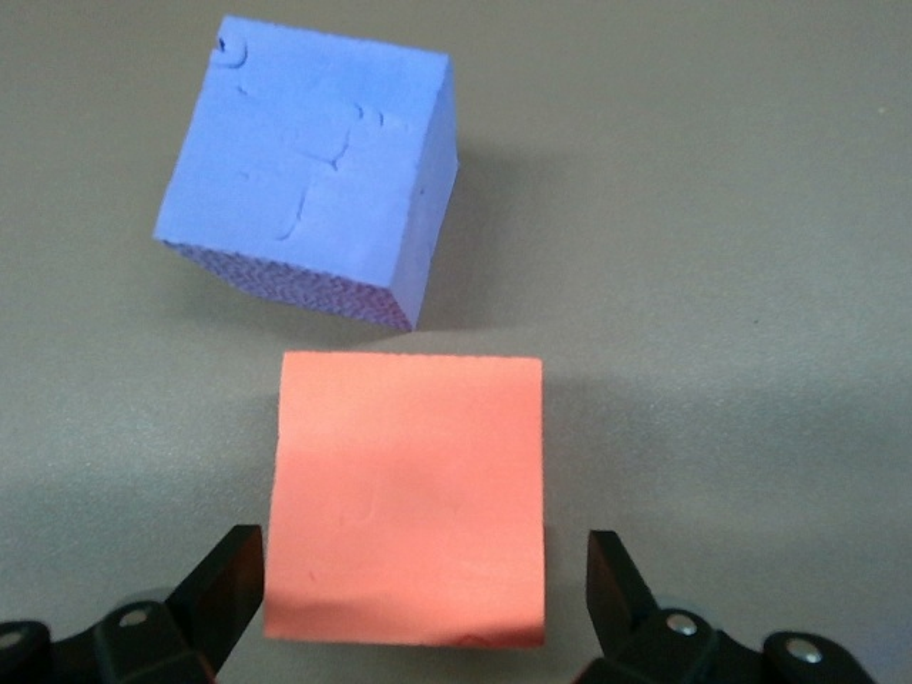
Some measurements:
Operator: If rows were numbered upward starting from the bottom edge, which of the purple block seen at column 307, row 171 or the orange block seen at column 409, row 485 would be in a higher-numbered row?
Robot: The purple block.
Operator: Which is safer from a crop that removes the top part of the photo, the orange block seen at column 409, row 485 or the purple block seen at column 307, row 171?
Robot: The orange block.
